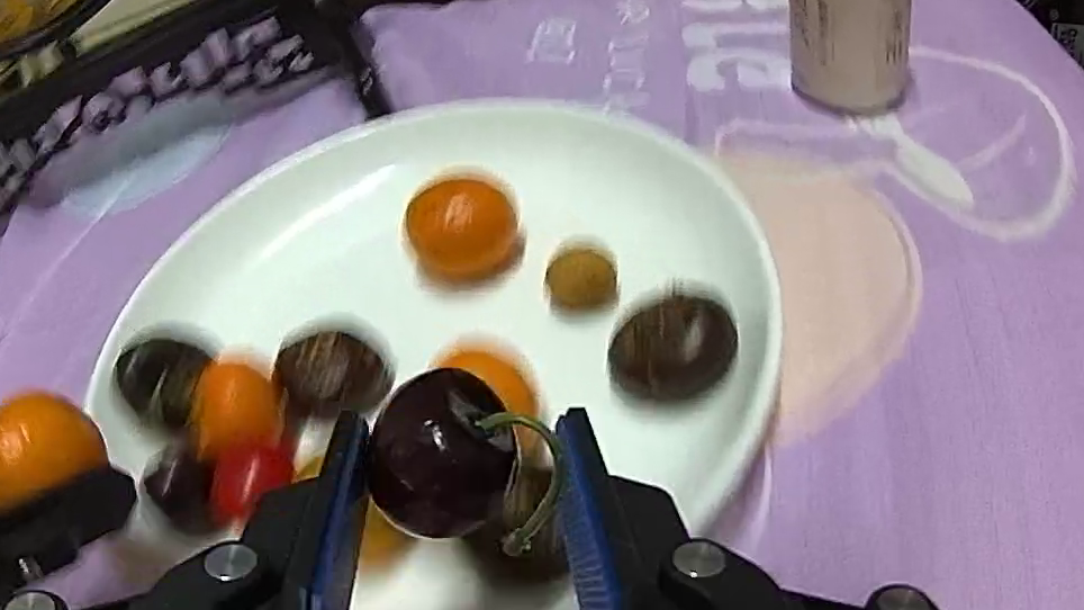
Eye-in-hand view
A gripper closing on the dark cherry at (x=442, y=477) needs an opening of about 2.5 cm.
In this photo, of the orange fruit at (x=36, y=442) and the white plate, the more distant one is the white plate.
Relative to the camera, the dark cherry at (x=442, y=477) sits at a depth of 10.9 cm.
